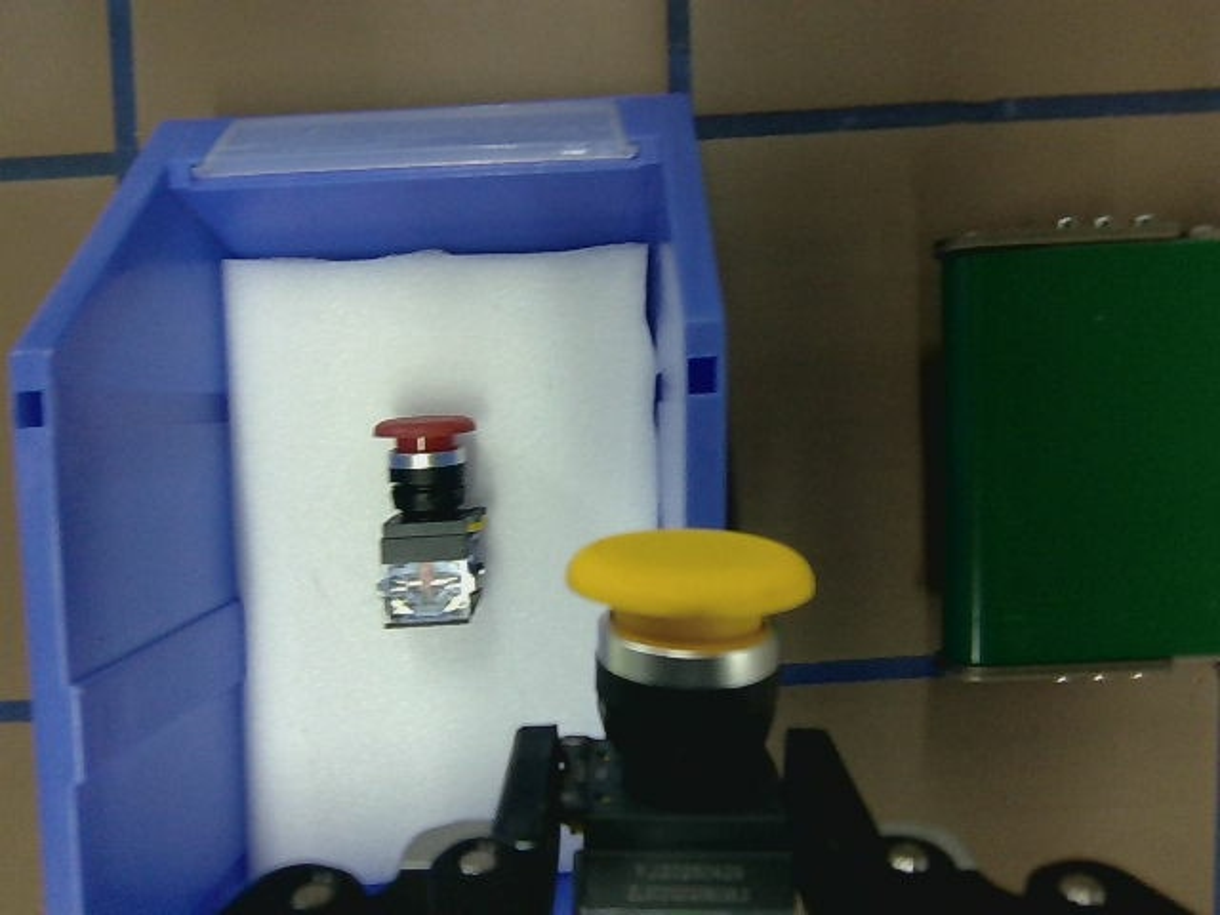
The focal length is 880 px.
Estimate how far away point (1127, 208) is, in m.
0.383
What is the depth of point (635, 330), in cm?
35.4
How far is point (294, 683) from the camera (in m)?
0.363
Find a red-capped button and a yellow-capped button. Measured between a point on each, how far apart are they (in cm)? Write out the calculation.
Red-capped button: at (422, 433), depth ≈ 32.2 cm
Yellow-capped button: at (683, 589), depth ≈ 14.0 cm
Offset across the image ≈ 8.6 cm
Depth offset = 32.2 − 14.0 = 18.2 cm
Straight-line distance = √(offset across the image² + depth offset²) = √(8.6² + 18.2²) = 20.1 cm
